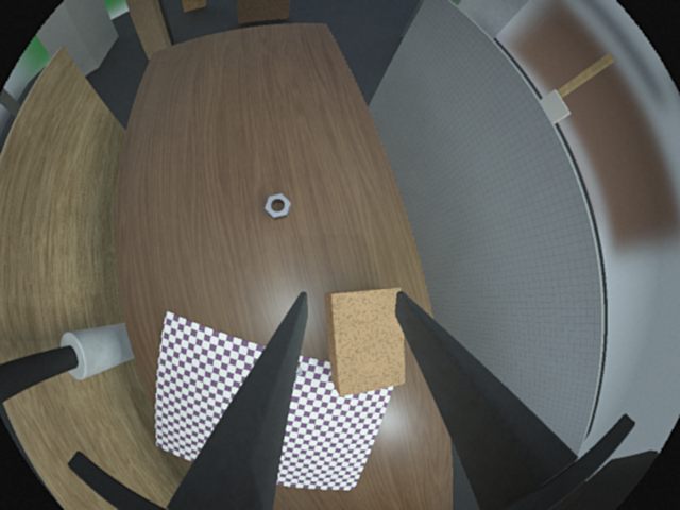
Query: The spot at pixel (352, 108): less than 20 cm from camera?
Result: no
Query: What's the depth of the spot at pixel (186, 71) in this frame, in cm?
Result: 32.7 cm
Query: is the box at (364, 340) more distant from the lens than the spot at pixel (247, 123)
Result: no
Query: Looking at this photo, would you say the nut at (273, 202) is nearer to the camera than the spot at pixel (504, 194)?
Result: yes
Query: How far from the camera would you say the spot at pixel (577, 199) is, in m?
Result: 0.256 m
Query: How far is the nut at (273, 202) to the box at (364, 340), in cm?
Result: 22.7 cm
